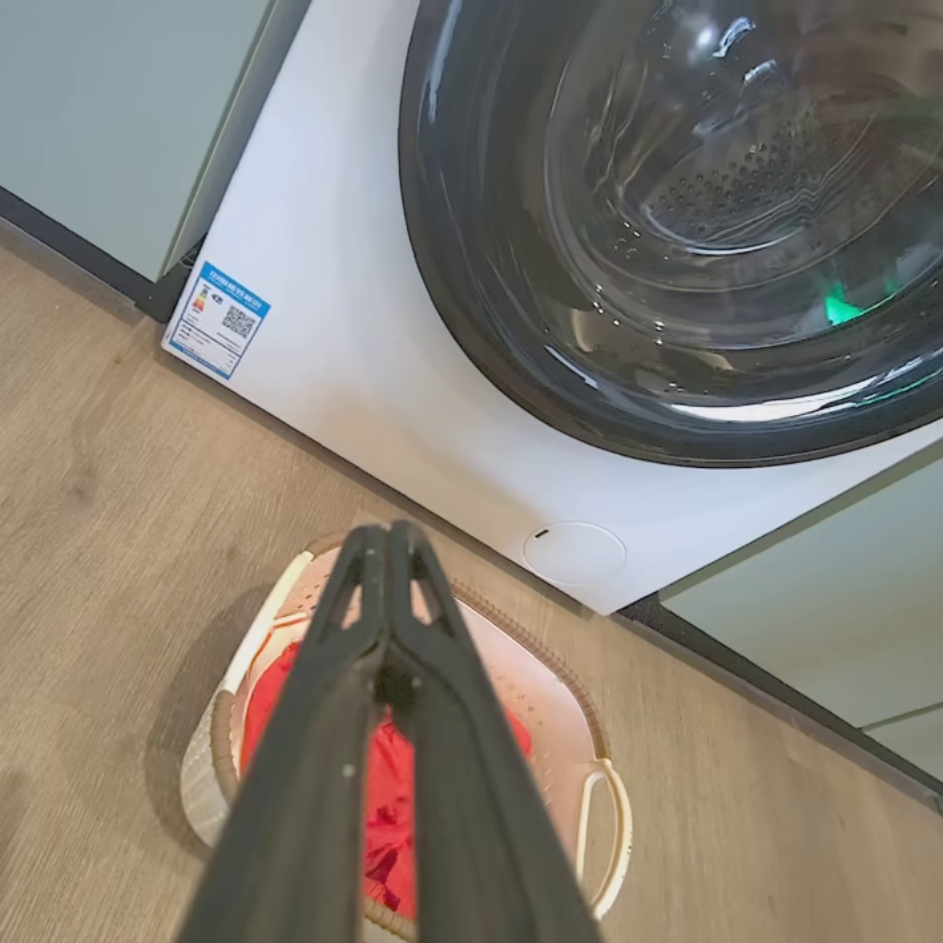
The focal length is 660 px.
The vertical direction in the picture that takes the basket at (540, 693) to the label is up.
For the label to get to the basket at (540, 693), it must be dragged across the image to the right.
